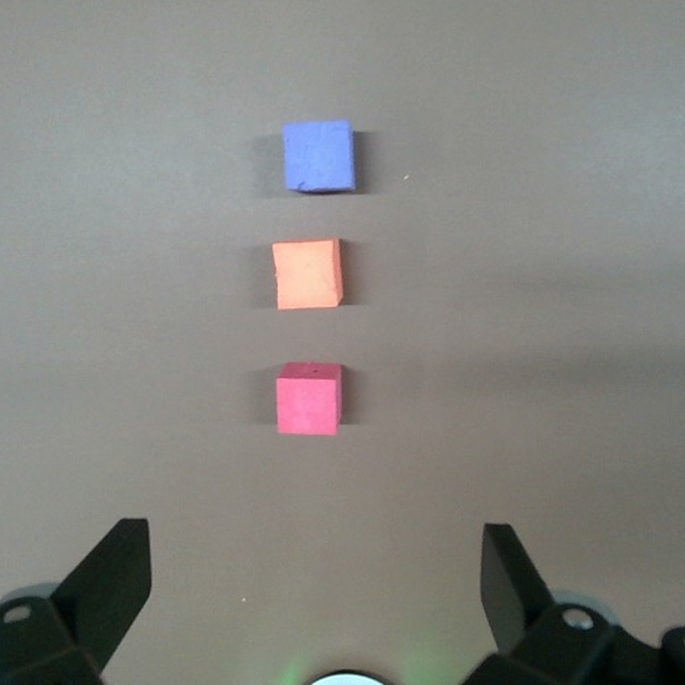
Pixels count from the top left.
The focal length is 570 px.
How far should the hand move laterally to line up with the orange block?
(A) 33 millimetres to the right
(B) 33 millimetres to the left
(B)

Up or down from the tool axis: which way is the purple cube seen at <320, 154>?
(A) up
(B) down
(A)

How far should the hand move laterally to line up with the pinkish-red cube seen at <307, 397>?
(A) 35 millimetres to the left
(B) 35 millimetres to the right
(A)

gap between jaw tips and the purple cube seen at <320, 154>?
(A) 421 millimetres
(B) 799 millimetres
(A)

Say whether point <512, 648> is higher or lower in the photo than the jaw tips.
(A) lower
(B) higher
(A)

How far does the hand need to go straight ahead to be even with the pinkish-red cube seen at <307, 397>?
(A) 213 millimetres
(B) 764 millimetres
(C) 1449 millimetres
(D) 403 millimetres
(D)

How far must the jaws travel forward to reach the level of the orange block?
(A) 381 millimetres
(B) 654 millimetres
(A)

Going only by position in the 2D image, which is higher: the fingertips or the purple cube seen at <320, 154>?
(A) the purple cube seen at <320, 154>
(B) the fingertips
(A)

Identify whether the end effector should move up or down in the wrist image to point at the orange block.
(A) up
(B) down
(A)

